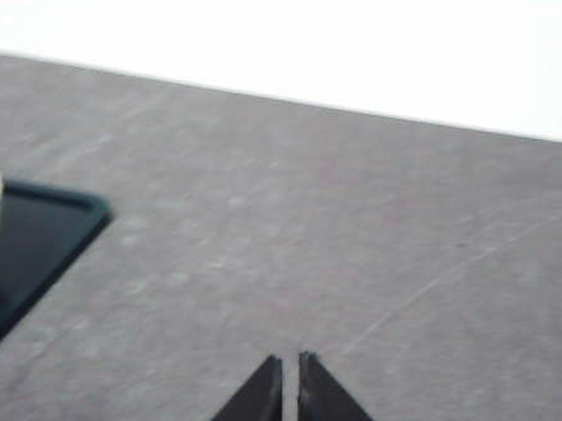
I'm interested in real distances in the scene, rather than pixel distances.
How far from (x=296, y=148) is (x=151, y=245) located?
0.23m

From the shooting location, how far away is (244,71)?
72.3 cm

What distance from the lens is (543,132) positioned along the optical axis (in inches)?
27.10

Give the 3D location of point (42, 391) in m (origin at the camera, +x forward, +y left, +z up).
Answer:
(0.287, 0.119, -0.091)

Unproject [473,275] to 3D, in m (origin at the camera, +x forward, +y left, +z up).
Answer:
(0.418, -0.141, -0.048)

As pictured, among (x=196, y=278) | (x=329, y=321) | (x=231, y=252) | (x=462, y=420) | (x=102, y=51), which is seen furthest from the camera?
(x=102, y=51)

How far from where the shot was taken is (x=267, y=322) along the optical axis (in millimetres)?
348

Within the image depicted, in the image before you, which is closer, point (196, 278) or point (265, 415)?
point (265, 415)

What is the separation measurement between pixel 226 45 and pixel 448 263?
0.42 m

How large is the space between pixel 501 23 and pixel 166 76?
0.40m

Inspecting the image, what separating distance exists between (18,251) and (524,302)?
0.34m

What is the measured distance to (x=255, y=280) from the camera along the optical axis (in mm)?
386

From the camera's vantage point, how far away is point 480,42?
2.150 ft

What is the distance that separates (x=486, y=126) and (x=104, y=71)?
1.577 ft

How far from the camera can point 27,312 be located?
33.6 centimetres

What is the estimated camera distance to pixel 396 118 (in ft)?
2.32

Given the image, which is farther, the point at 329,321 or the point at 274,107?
the point at 274,107

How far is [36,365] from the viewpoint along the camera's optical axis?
0.30 meters

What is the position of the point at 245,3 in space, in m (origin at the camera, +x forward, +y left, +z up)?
(0.684, 0.041, 0.242)

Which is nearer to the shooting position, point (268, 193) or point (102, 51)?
point (268, 193)

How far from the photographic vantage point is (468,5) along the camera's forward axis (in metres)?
0.64

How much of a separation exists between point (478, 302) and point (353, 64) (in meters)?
0.39

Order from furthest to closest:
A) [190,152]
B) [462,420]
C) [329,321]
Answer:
[190,152], [329,321], [462,420]
